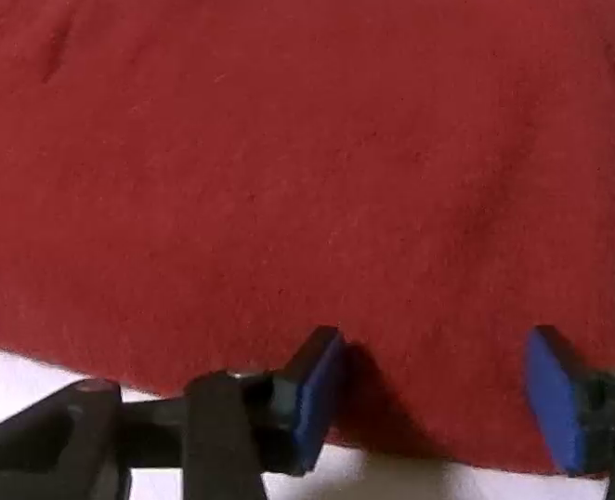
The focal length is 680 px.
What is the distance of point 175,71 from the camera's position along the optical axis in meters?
0.263

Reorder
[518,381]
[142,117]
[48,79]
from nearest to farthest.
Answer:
[518,381]
[142,117]
[48,79]

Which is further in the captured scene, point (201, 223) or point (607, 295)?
point (201, 223)

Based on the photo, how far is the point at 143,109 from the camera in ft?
0.816

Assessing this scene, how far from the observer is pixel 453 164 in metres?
0.195

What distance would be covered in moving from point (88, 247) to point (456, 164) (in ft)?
0.372

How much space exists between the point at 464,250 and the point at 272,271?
1.95 inches

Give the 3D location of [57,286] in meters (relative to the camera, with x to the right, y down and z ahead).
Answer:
(-0.074, 0.012, 0.194)

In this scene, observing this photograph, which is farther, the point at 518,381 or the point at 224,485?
the point at 518,381

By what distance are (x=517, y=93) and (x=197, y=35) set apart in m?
0.138

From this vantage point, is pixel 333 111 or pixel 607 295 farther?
pixel 333 111

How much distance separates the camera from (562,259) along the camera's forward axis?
16.2cm

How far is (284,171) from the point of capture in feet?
0.689

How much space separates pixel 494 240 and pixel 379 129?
0.059m

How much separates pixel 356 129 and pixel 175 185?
0.060 m

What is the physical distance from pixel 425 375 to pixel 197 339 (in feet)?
0.175

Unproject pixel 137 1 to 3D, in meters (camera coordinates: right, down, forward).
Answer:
(-0.085, -0.115, 0.309)

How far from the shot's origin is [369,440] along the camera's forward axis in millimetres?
148

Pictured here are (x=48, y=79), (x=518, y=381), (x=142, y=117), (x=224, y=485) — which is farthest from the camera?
(x=48, y=79)

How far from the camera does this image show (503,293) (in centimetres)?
15.0

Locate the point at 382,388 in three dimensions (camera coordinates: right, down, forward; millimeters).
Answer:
(16, 30, 147)

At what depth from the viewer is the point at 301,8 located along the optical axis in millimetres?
275

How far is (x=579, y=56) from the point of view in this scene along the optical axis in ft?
0.711
